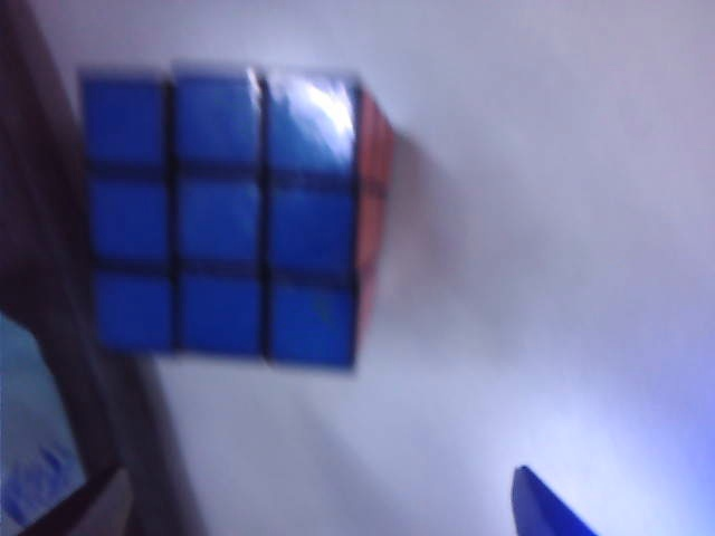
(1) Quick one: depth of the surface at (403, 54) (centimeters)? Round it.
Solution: 15cm
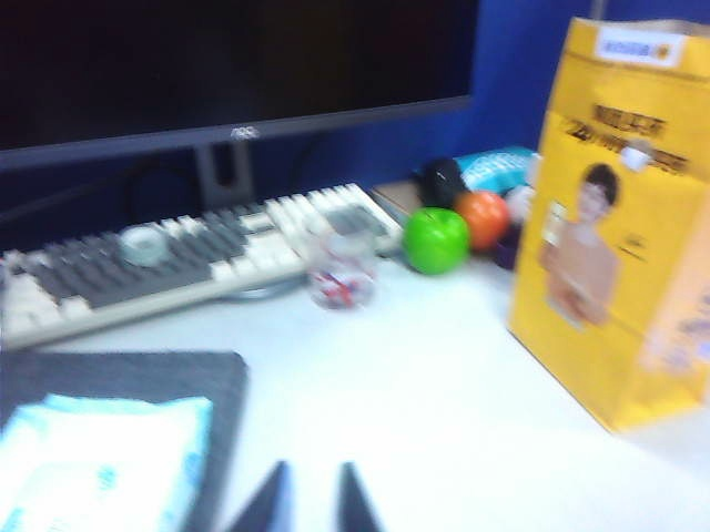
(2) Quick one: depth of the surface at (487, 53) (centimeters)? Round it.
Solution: 79cm
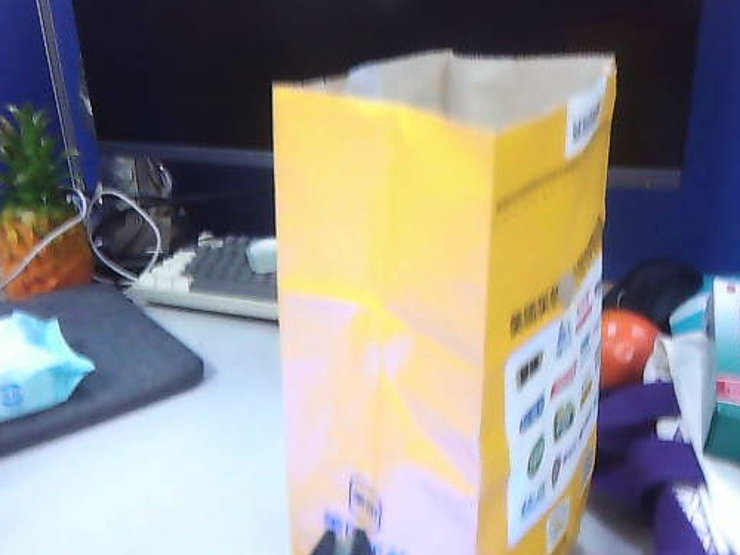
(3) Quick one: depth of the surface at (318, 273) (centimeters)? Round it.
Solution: 25cm
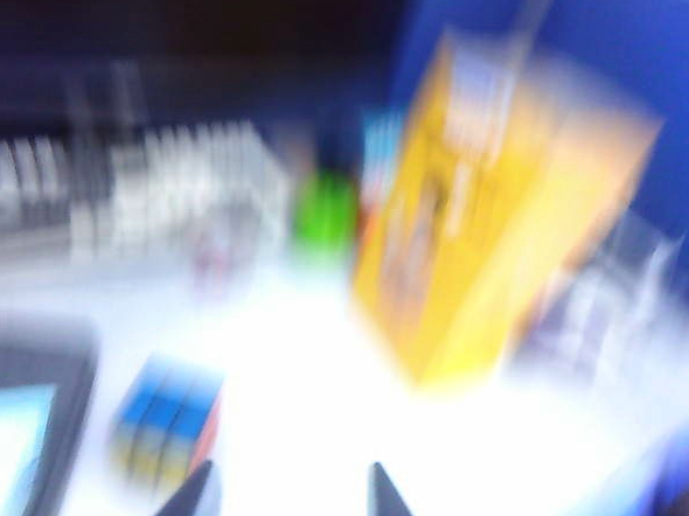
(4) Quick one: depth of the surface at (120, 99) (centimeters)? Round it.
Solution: 49cm
